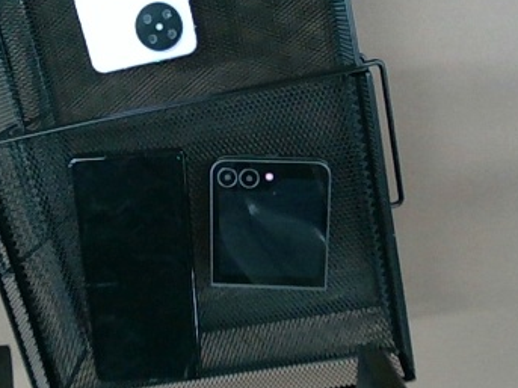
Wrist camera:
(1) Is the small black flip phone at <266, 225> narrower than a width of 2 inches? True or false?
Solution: false
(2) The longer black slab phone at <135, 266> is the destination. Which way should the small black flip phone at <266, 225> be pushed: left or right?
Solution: left
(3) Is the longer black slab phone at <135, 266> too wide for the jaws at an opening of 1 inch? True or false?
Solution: true
